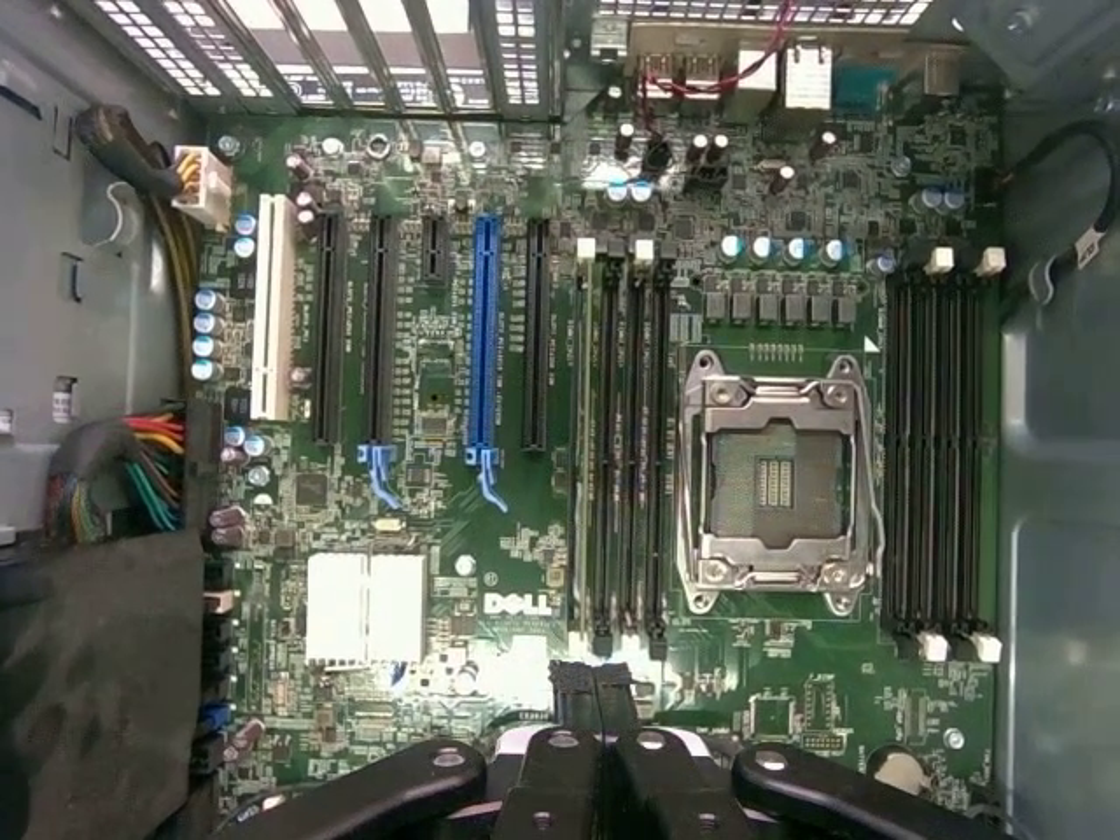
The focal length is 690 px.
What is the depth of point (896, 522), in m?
0.270
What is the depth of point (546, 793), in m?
0.085
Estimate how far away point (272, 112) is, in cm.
27.6
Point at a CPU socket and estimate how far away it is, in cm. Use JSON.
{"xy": [779, 515], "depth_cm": 27.1}
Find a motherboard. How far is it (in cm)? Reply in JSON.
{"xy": [585, 389], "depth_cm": 27.3}
